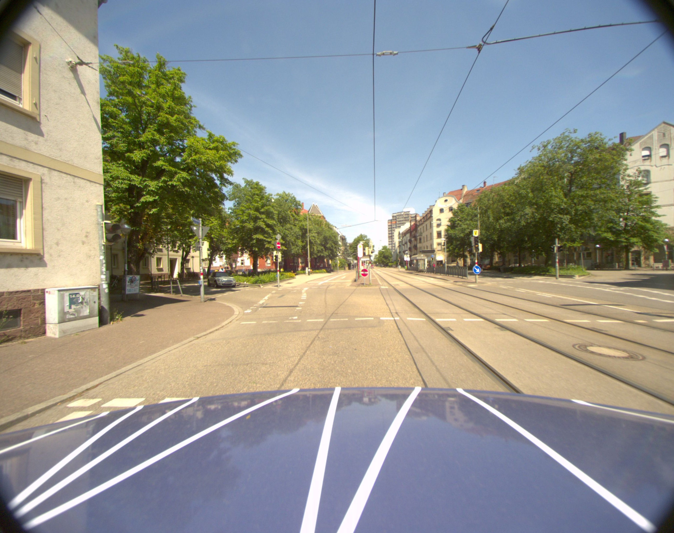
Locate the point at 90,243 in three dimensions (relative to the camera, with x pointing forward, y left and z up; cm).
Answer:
(630, 661, 67)

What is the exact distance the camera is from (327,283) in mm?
23381

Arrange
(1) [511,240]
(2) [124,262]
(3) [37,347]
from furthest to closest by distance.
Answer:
(1) [511,240] > (2) [124,262] > (3) [37,347]

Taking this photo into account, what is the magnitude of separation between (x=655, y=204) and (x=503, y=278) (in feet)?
103

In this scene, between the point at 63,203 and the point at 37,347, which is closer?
the point at 37,347

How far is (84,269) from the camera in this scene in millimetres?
6165

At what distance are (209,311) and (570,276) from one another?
26968mm

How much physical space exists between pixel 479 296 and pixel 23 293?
15.3 meters

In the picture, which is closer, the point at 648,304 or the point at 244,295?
the point at 648,304

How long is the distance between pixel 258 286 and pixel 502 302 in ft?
57.0

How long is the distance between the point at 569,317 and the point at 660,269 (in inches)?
1489

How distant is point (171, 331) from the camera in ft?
22.0

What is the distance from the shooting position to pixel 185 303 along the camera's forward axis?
1228 cm

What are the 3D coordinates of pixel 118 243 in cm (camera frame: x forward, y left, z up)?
(647, 602, 69)

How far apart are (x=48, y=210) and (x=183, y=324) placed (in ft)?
13.6

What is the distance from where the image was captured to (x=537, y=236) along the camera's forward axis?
85.0 ft

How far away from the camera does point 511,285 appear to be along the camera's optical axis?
655 inches

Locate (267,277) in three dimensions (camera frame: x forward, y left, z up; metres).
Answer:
(23.21, 6.95, -0.80)

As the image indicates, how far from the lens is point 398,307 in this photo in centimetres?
909

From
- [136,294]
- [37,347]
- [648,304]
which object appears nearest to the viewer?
[37,347]

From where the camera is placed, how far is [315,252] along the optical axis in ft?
157

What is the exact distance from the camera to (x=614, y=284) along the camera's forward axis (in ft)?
51.3

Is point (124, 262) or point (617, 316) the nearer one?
point (617, 316)
